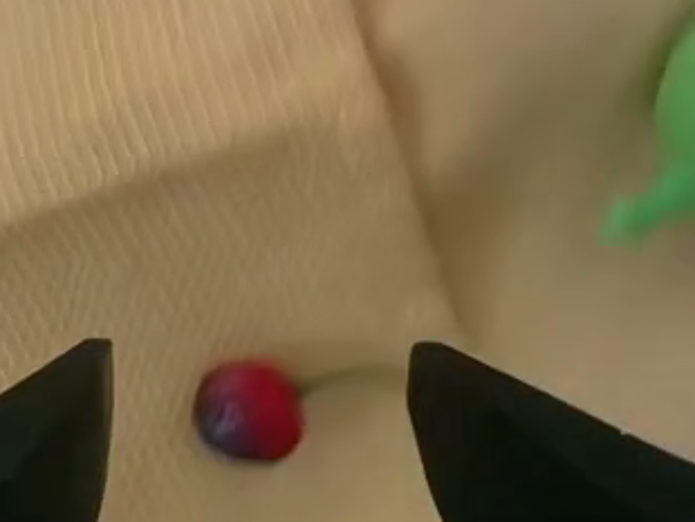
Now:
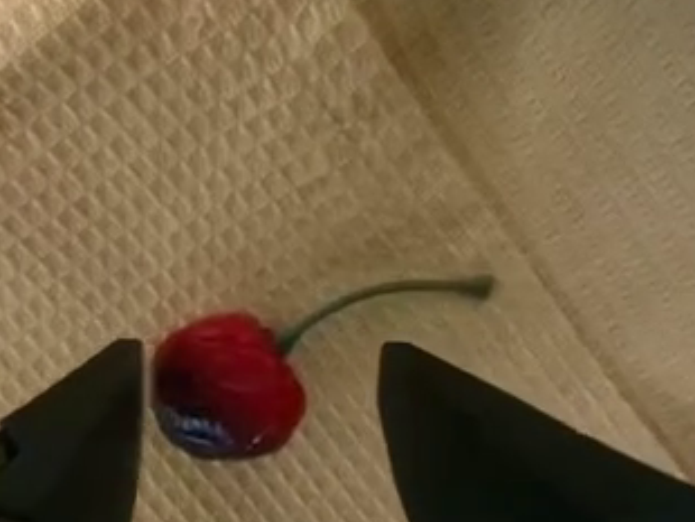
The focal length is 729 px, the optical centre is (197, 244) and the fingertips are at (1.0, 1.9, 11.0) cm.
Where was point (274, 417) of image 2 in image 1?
[284, 435]
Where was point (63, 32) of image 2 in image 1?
[224, 154]
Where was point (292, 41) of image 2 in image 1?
[367, 201]
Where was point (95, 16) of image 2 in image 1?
[247, 151]
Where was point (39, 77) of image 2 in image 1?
[197, 176]
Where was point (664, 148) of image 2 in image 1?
[587, 336]
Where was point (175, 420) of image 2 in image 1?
[215, 422]
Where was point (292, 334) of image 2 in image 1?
[307, 385]
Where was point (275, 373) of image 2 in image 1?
[290, 407]
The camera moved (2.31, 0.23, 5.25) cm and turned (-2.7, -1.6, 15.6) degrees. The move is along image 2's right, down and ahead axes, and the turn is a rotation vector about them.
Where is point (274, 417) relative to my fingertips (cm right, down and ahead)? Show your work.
Same point in image 1: (284, 435)
Lens distortion: small
With the camera's turn undone = (284, 435) rotated by (2.7, 1.6, -15.6) degrees = (347, 367)
Parallax in x = 347 - 274 = 73 px
Pixels from centre = 347 - 197 = 150 px
Depth = (focal length * move right - pixels from centre * move ahead) / parallax = (729 * 2.31 - 150 * 5.25) / 73 = (1683.99 - 787.5) / 73 = 896.49 / 73 = 12.3 cm
Right of the camera = (x - centre x) * depth / focal length = (274 - 197) * 12.3 / 729 = 1.3 cm
Down from the camera = (y - centre y) * depth / focal length = (417 - 244) * 12.3 / 729 = 2.9 cm
Offset = (right, down, depth) - fingertips = (1.3, 2.9, 12.3) - (1.0, 1.9, 11.0) = (0.3, 1.0, 1.3) cm
Between the fingers? maybe
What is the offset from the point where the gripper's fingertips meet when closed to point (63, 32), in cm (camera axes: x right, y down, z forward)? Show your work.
Same point in image 1: (224, 154)
Lens distortion: small
With the camera's turn undone = (224, 154) rotated by (2.7, 1.6, -15.6) degrees = (214, 112)
Parallax in x = 214 - 63 = 151 px
Pixels from centre = 214 - 197 = 17 px
Depth = (focal length * move right - pixels from centre * move ahead) / parallax = (729 * 2.31 - 17 * 5.25) / 151 = (1683.99 - 89.25) / 151 = 1594.74 / 151 = 10.6 cm
Right of the camera = (x - centre x) * depth / focal length = (63 - 197) * 10.6 / 729 = -1.9 cm
Down from the camera = (y - centre y) * depth / focal length = (32 - 244) * 10.6 / 729 = -3.1 cm
Offset = (right, down, depth) - fingertips = (-1.9, -3.1, 10.6) - (1.0, 1.9, 11.0) = (-2.9, -5.0, -0.4) cm
Between the fingers? no
